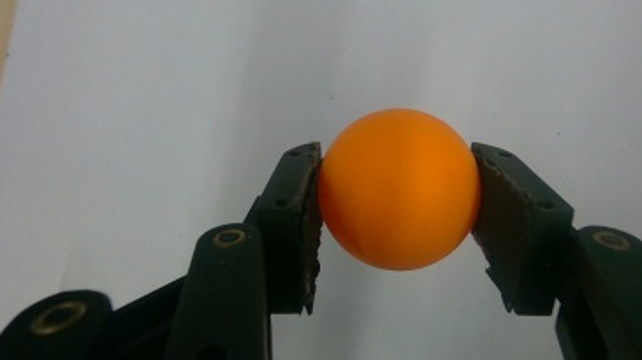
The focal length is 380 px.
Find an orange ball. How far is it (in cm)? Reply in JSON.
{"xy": [400, 185], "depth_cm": 7.4}
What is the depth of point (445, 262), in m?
0.212
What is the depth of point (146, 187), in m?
0.248
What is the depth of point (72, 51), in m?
0.265
